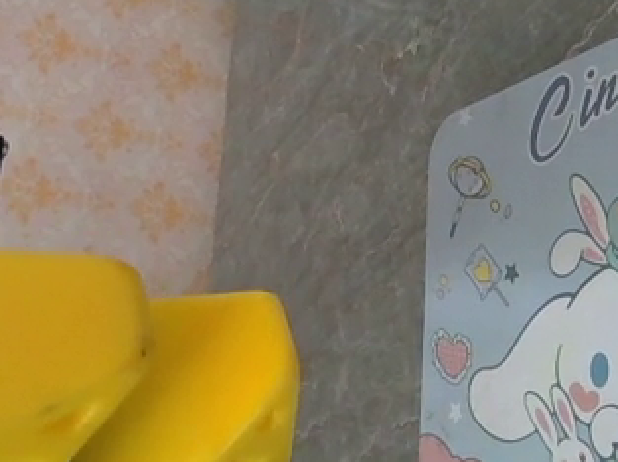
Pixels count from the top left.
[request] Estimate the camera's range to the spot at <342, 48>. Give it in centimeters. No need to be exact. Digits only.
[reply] 51
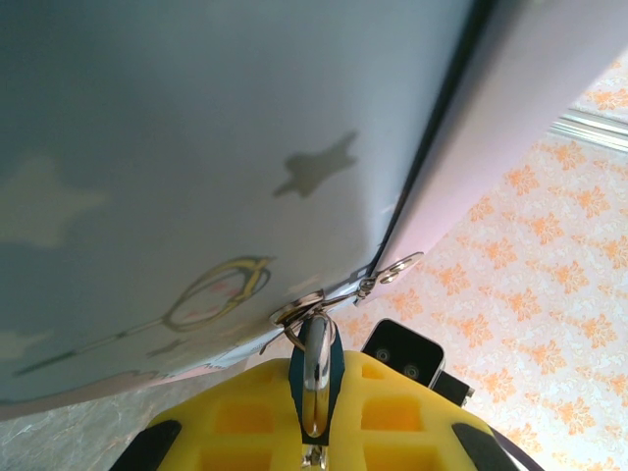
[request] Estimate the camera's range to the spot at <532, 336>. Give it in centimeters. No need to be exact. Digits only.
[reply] 65
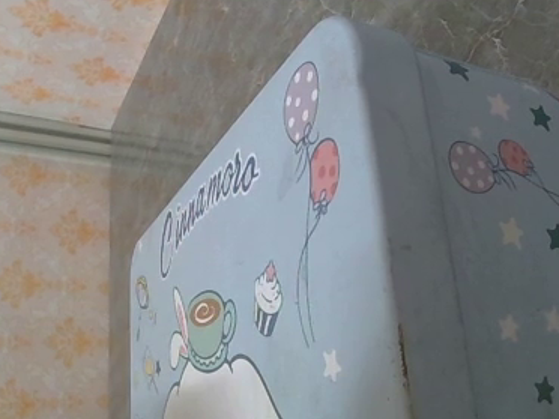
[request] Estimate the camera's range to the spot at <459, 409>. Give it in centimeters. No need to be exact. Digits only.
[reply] 10
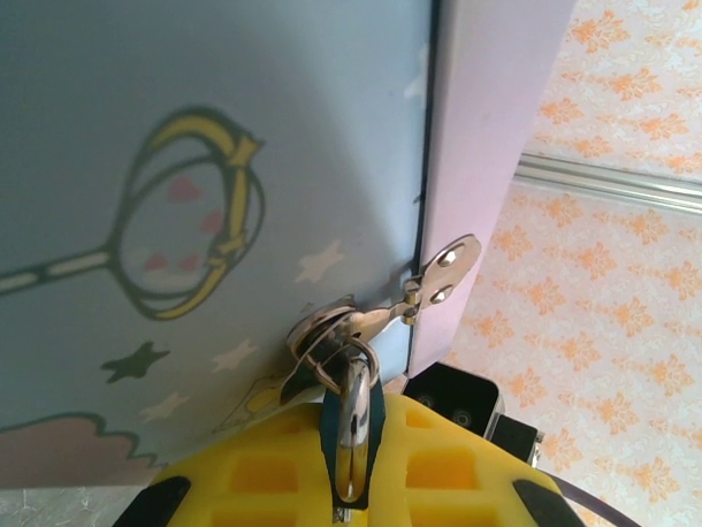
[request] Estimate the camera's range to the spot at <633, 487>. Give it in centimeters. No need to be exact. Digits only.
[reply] 62
